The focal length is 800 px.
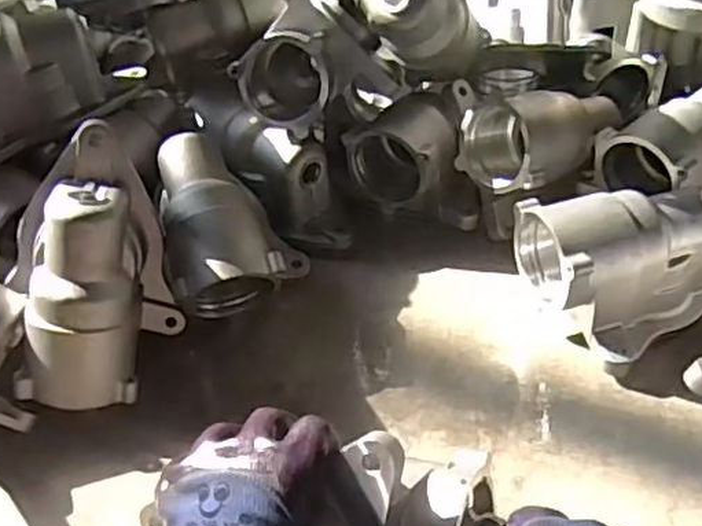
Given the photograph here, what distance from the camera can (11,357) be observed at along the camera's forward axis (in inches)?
21.32

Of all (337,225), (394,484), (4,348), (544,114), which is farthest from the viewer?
(337,225)

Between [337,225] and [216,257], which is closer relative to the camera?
[216,257]

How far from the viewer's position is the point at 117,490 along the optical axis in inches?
20.01

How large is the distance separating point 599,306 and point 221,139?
338 millimetres

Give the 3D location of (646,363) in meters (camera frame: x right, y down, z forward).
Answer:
(0.206, 0.070, 0.561)

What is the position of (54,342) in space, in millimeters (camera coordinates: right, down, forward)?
(-194, 52, 521)

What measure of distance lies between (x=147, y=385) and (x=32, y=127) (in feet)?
0.765

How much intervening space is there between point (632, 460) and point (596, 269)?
0.406 feet

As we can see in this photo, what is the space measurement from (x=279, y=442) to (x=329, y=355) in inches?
8.41

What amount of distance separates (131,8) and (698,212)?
0.483 meters

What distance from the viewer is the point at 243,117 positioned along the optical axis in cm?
67.8

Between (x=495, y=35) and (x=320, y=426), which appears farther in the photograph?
(x=495, y=35)

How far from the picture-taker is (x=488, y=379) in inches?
22.13

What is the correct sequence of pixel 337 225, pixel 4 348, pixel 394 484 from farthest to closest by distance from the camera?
pixel 337 225
pixel 4 348
pixel 394 484

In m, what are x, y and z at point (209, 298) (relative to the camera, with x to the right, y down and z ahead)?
(-0.104, 0.026, 0.590)

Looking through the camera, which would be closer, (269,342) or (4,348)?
(4,348)

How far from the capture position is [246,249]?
1.880ft

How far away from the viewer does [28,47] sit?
630 mm

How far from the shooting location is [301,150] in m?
0.649

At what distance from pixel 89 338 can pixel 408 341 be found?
8.86 inches

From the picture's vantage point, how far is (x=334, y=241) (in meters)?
0.677

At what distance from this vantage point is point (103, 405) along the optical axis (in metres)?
0.540
